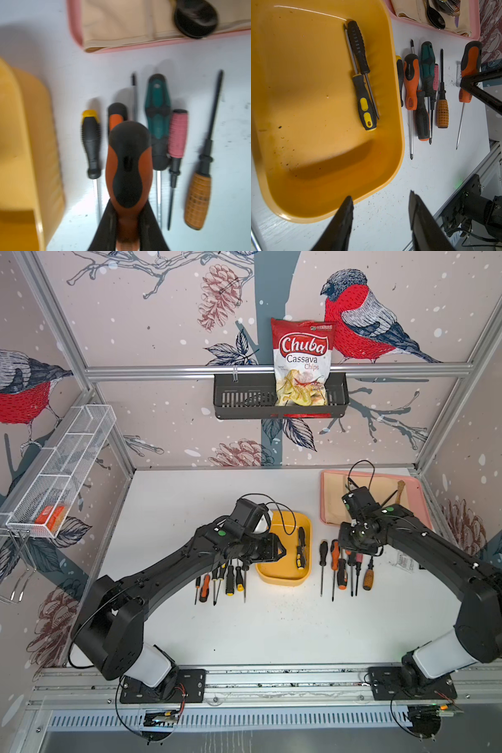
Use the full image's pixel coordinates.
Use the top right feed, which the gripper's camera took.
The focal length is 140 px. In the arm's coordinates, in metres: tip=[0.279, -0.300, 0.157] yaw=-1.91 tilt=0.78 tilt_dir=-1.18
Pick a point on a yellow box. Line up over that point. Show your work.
Yellow box: at (310, 104)
Spot straight below the gripper: (324, 159)
Gap right in the image ≈ -0.020 m
Gap up in the image ≈ 0.071 m
Image right, in the arm's axes = (cos(yaw), sin(yaw)) = (cos(-1.91), sin(-1.91)) = (-0.333, -0.943)
Image up, in the arm's axes = (-sin(yaw), cos(yaw)) = (0.943, -0.333)
Move = gap right × image right + gap up × image up = -0.020 × (-0.333, -0.943) + 0.071 × (0.943, -0.333) = (0.074, -0.005) m
Goal = tip + move = (0.279, -0.300) + (0.074, -0.005) = (0.353, -0.305) m
Length of the move = √(0.074² + (-0.005)²) = 0.074 m
Lined up before moving (within 0.02 m)? 0.074 ≥ 0.02, so no
